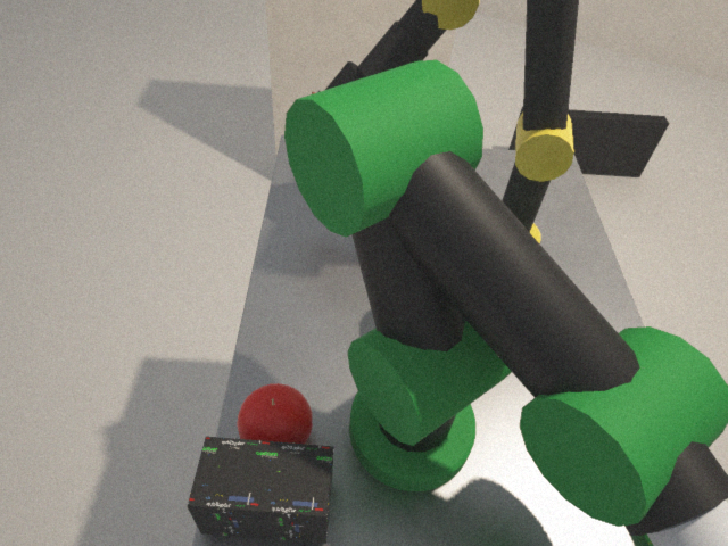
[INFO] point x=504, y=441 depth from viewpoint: 0.604 m
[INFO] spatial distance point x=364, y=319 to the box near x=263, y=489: 0.280 m
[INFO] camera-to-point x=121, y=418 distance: 1.463 m
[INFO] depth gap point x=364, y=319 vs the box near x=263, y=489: 0.231 m
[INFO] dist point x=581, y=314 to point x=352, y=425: 0.285 m
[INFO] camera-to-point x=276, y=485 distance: 0.479 m
